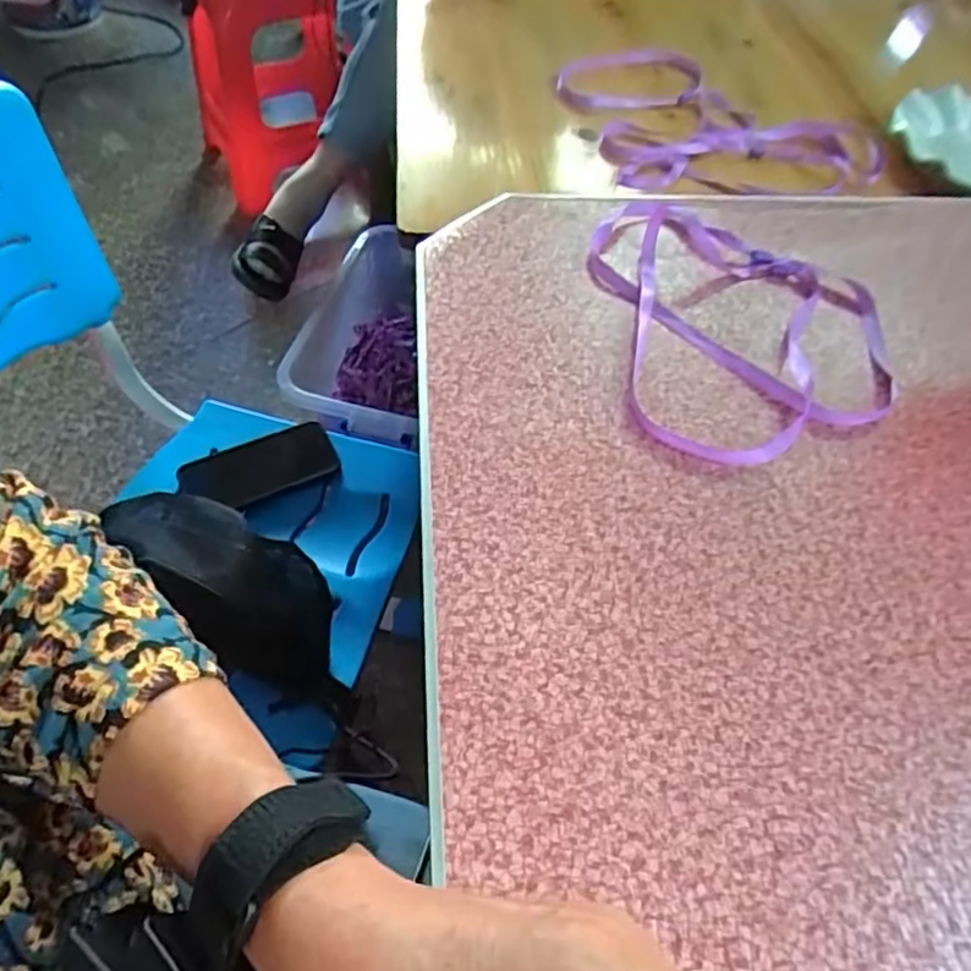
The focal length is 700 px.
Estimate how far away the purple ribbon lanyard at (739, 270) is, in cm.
44.0
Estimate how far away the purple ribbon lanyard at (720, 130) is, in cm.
60.3
